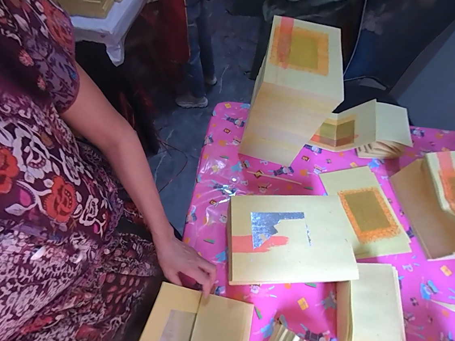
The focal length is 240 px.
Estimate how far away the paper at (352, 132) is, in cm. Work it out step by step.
Edges: (321, 125), (412, 145)
True size ≈ 28.7 cm
Size in the image = √((412 − 321)² + (145 − 125)²) = 93 px
Distance = focal length × true size / size in the image = 240 × 28.7 / 93 = 74.1 cm
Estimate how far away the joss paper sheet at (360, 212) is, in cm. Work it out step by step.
Edges: (346, 169), (386, 255)
True size ≈ 26.0 cm
Size in the image = √((386 − 346)² + (255 − 169)²) = 95 px
Distance = focal length × true size / size in the image = 240 × 26.0 / 95 = 65.7 cm
